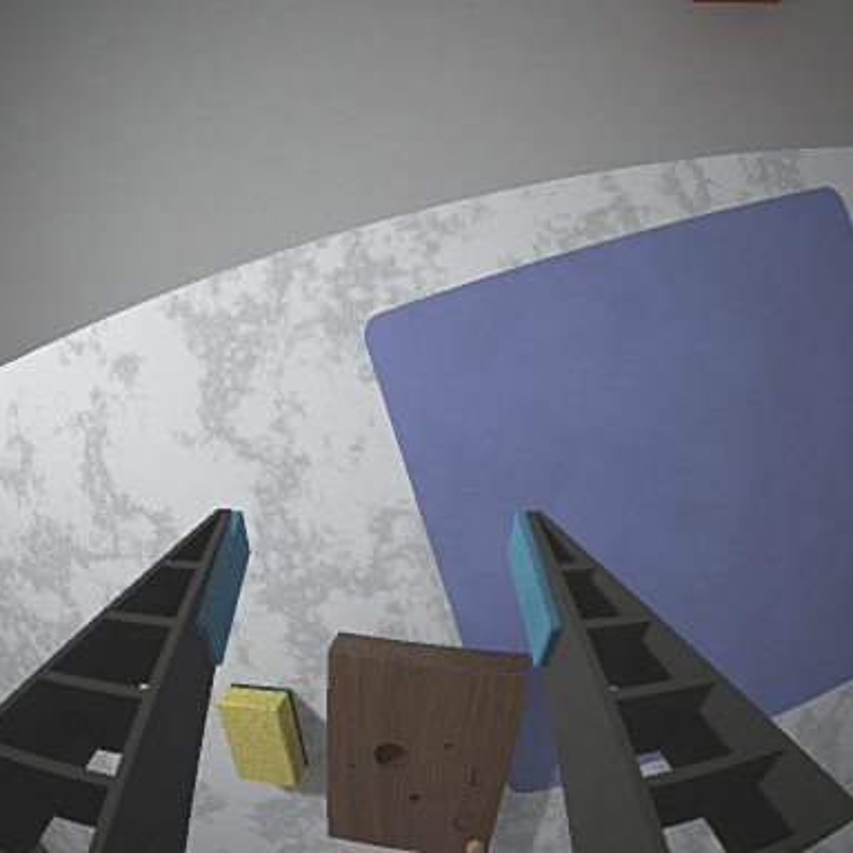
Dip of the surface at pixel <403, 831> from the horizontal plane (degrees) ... 0
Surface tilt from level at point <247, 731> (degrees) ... 0
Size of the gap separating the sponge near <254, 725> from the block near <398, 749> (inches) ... 1
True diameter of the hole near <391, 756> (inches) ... 1
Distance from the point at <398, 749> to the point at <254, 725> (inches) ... 5
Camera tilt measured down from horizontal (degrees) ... 81
